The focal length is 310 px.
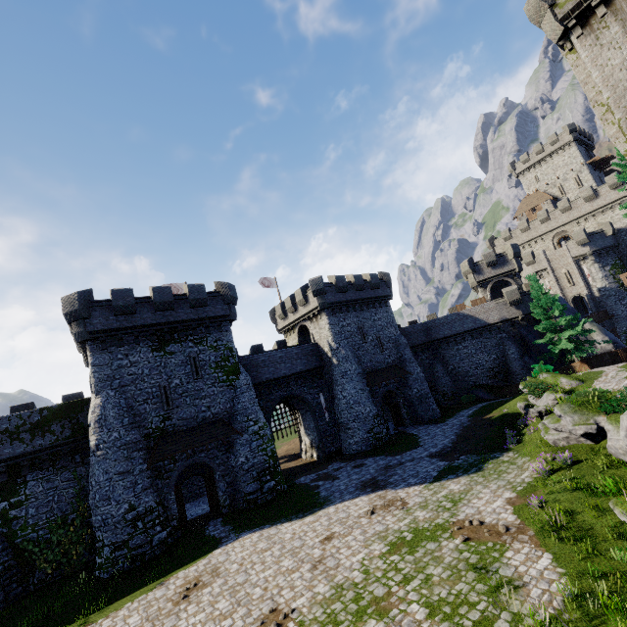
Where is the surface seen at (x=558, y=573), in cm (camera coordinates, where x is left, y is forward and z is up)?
(-695, 888, -737)

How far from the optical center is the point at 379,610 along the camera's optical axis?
9359 mm

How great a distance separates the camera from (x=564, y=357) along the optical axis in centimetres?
3159

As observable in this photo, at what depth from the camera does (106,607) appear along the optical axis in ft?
45.5

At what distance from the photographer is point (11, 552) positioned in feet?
60.3

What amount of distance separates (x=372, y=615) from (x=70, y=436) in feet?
70.4

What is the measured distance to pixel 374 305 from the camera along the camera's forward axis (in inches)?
1414

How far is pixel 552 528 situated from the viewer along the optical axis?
34.4 feet

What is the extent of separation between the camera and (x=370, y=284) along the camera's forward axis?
3575 centimetres

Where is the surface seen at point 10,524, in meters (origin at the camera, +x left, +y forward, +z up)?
(18.09, 18.70, -12.60)

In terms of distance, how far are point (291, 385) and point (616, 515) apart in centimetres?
2423

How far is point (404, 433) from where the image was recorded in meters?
30.7

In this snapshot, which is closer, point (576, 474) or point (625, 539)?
point (625, 539)

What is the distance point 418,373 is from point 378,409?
22.4ft

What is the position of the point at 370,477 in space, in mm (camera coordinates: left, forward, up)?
(-3848, 21047, -11017)

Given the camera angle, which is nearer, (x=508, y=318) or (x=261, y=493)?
(x=261, y=493)

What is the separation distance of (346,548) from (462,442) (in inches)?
550

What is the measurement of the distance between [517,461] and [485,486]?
292 cm

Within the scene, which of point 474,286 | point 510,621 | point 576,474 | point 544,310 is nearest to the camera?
point 510,621

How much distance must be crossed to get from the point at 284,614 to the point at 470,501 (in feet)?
29.4

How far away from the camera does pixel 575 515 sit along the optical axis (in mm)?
10734

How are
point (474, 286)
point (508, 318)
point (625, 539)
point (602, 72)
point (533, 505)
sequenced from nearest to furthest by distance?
point (625, 539)
point (533, 505)
point (602, 72)
point (508, 318)
point (474, 286)

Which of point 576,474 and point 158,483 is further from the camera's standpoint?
point 158,483
